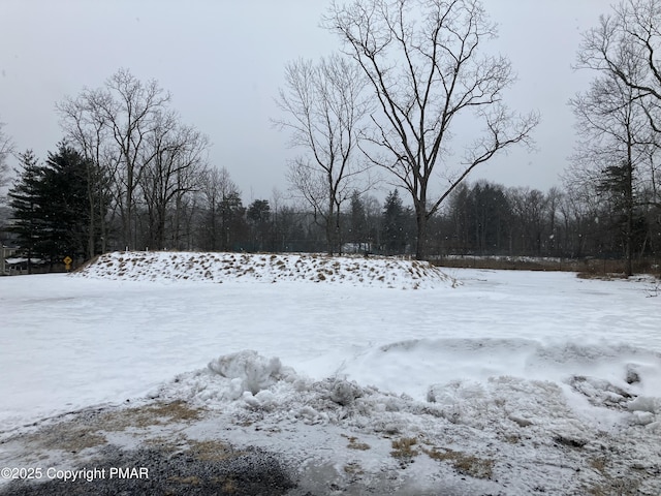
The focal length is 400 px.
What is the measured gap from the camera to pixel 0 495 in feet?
7.80

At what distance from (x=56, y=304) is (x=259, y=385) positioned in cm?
786

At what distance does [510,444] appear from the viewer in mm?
3184

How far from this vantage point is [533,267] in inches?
1379

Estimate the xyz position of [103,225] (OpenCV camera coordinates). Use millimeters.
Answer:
(-18969, -1858, 33312)

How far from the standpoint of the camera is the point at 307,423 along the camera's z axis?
3.59 meters

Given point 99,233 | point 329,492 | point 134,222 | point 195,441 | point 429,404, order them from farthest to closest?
point 134,222 > point 99,233 > point 429,404 > point 195,441 > point 329,492

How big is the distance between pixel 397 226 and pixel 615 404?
5611cm

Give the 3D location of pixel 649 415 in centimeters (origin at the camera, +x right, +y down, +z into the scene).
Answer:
(282, 148, 352)

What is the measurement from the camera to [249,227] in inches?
2158

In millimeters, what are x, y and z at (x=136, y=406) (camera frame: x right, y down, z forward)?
(-1891, 1548, 3887)

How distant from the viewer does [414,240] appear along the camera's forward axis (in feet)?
190

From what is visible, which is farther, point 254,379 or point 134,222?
point 134,222

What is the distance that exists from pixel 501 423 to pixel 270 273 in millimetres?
12153

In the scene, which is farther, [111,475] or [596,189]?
[596,189]

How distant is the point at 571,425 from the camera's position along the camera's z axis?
3.48m

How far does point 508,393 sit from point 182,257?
1529cm

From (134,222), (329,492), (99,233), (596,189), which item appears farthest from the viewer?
(134,222)

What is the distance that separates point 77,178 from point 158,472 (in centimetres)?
4129

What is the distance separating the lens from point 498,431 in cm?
341

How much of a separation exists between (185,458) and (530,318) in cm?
630

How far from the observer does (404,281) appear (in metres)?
13.7

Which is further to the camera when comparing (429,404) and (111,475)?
(429,404)
